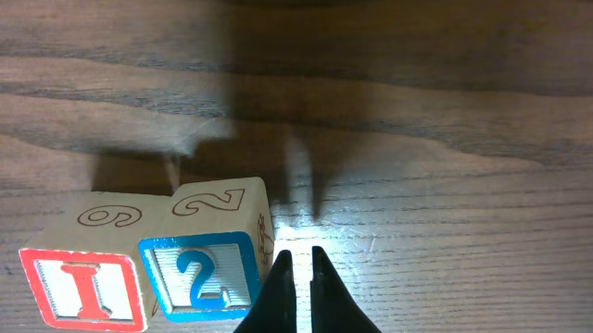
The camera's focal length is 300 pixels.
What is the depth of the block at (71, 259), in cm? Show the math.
True span ~ 3.2 cm
Edge pixels: (20, 256), (141, 264)
Span in the image = sqrt((141 - 20)**2 + (264 - 256)**2) = 121 px
Depth = focal length * true span / span in the image = 300 * 3.2 / 121 = 7.9 cm
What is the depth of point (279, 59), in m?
0.086
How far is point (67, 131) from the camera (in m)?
0.095
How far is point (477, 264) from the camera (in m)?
0.113
